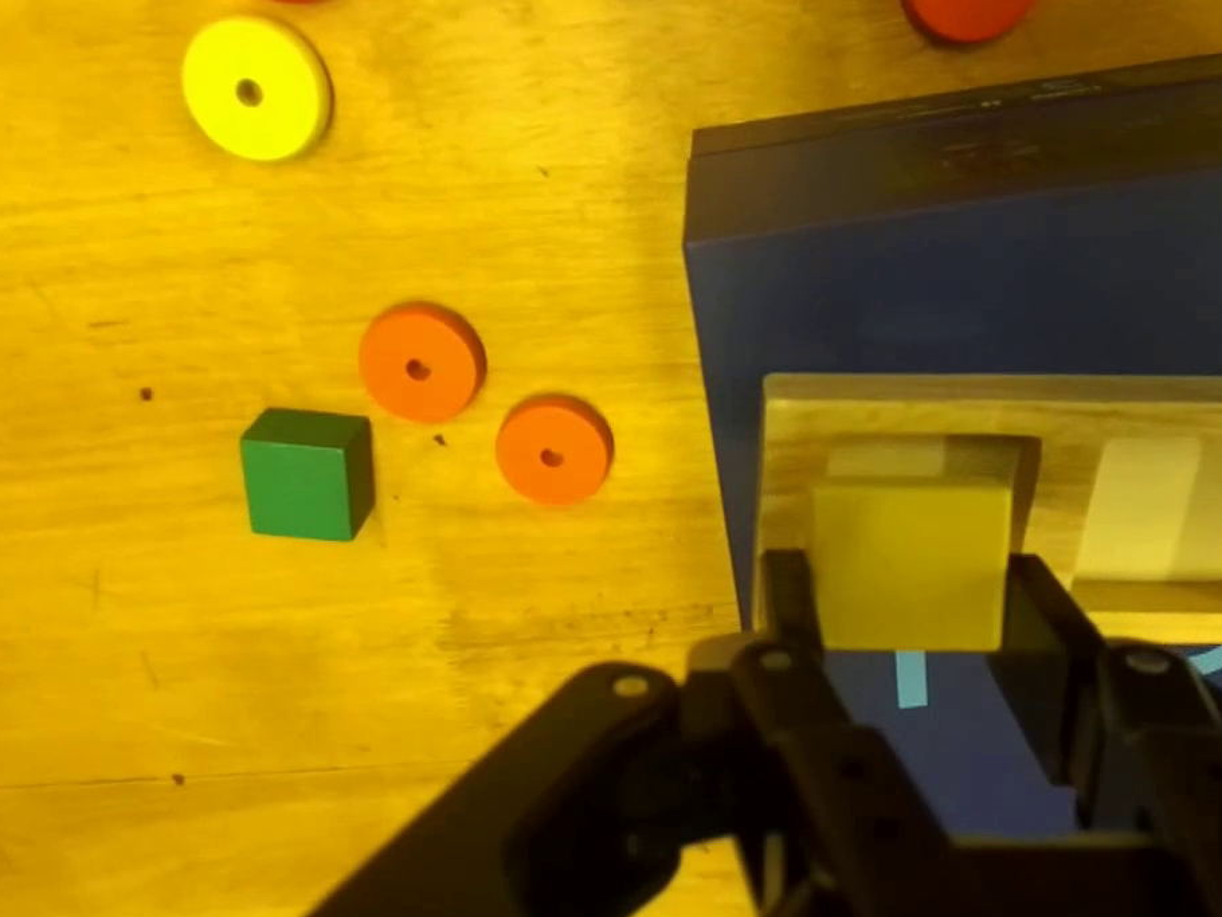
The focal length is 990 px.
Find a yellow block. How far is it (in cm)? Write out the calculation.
Location: (912, 564)
Edge pixels: (810, 563), (1004, 565)
Size in pixels = √((1004 - 810)² + (565 - 563)²) = 194 px
Physical size ≈ 3.1 cm
Depth = focal length × physical size / size in pixels = 990 × 3.1 / 194 = 15.8 cm
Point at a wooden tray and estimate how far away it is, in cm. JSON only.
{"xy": [939, 394], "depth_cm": 17.7}
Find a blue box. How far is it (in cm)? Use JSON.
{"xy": [1073, 283], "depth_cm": 17.7}
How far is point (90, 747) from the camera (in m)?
0.381
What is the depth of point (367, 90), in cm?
27.1
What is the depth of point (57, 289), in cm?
29.6
